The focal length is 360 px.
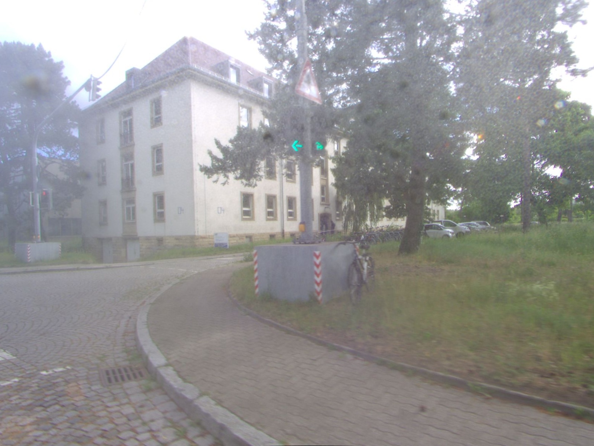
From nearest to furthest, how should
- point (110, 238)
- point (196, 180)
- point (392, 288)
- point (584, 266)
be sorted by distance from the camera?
point (392, 288) < point (584, 266) < point (196, 180) < point (110, 238)

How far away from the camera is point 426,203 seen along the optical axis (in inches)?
533

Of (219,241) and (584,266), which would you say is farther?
(219,241)

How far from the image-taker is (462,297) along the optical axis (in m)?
5.72

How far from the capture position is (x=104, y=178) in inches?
1338

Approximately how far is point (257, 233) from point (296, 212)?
5811mm

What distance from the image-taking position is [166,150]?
27700 mm

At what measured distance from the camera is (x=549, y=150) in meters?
38.4

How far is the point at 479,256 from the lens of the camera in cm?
1070

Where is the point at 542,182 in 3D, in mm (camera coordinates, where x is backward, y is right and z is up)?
(-38927, 26814, 4254)

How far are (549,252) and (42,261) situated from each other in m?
21.7

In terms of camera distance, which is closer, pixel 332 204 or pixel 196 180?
pixel 196 180

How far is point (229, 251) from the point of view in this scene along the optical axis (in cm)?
2337

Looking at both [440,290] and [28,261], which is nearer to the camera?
[440,290]

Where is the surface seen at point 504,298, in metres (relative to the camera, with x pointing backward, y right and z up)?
(-5.54, 3.22, -1.13)

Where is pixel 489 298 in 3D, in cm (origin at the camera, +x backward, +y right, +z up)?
(-545, 294, -110)

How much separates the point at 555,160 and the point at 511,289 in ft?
134

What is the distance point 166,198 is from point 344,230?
2029 cm

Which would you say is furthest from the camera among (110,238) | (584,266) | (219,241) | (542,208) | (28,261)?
(542,208)

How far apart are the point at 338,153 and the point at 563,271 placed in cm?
752

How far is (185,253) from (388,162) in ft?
45.5

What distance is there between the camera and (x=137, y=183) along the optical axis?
98.4ft

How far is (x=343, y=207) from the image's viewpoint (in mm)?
40524
